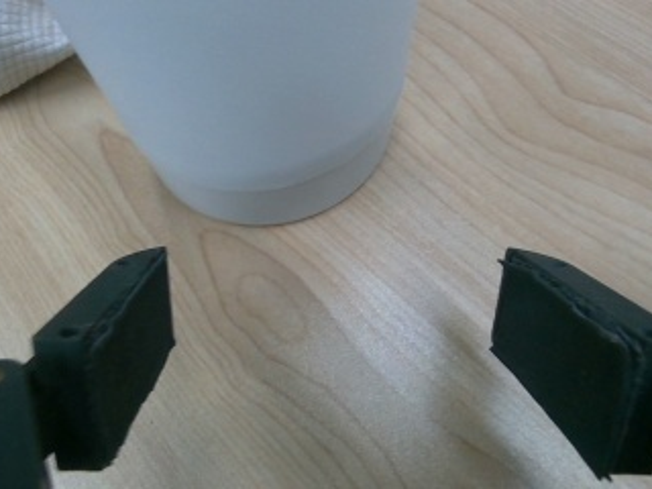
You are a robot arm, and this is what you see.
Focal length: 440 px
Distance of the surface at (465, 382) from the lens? 11.8 centimeters
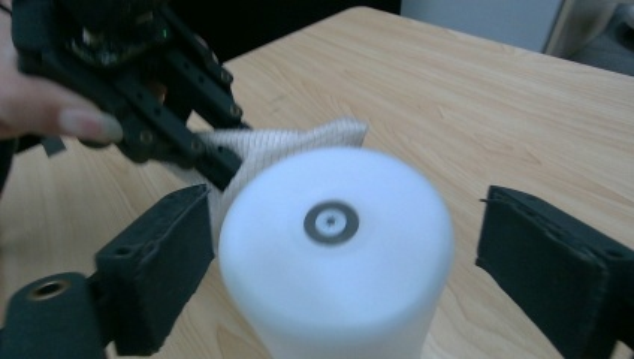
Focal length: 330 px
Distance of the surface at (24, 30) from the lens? 12.9 centimeters
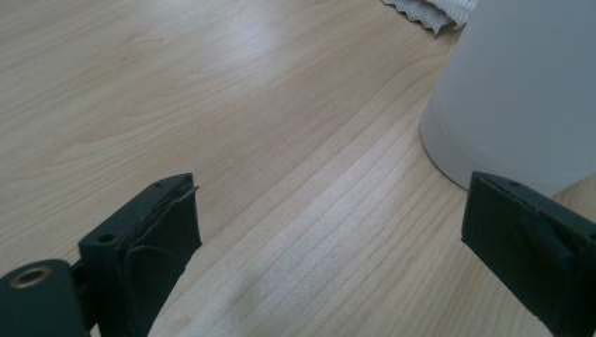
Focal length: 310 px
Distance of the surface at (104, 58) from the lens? 21.5 centimeters
